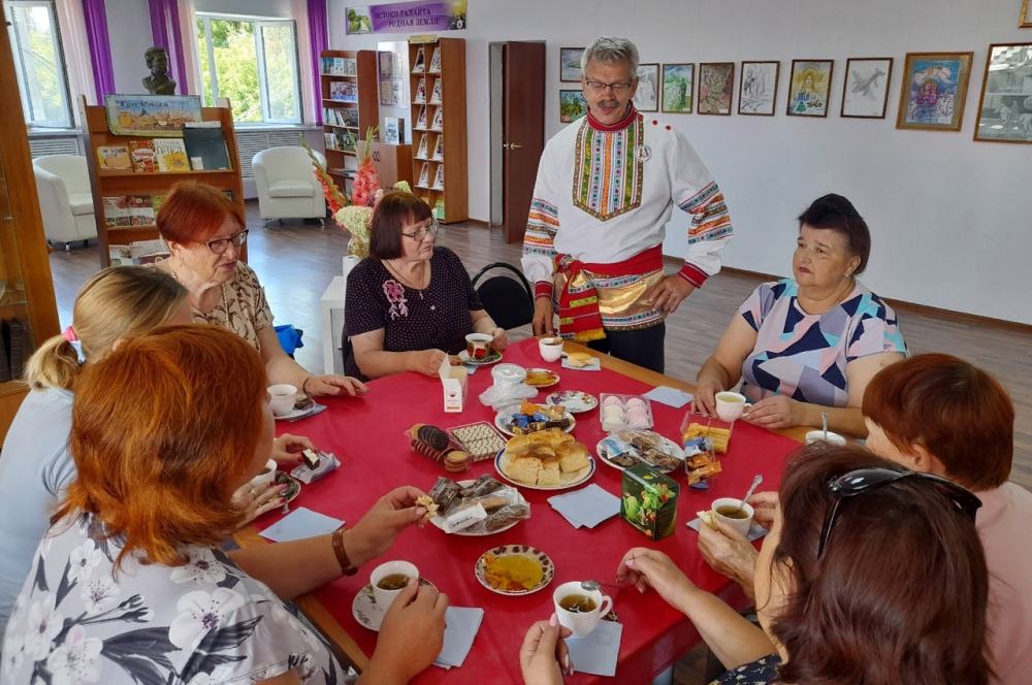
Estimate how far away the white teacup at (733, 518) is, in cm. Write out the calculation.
Edge pixels: (712, 503), (751, 524)
Physical size ~ 9.1 cm
Size in pixels = sqrt((751 - 712)**2 + (524 - 503)**2) = 44 px
Focal length ~ 700 px
Depth = focal length * physical size / size in pixels = 700 * 9.1 / 44 = 144.8 cm
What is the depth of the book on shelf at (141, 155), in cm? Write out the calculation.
Edge pixels: (139, 138), (146, 173)
Physical size ~ 25.9 cm
Size in pixels = sqrt((146 - 139)**2 + (173 - 138)**2) = 36 px
Depth = focal length * physical size / size in pixels = 700 * 25.9 / 36 = 503.6 cm
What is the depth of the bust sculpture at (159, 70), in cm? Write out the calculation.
Edge pixels: (159, 46), (159, 95)
Physical size ~ 39.5 cm
Size in pixels = 95 - 46 = 49 px
Depth = focal length * physical size / size in pixels = 700 * 39.5 / 49 = 564.3 cm
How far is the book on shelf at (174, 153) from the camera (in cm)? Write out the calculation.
Edge pixels: (153, 140), (190, 169)
Physical size ~ 35.7 cm
Size in pixels = sqrt((190 - 153)**2 + (169 - 140)**2) = 47 px
Depth = focal length * physical size / size in pixels = 700 * 35.7 / 47 = 531.7 cm
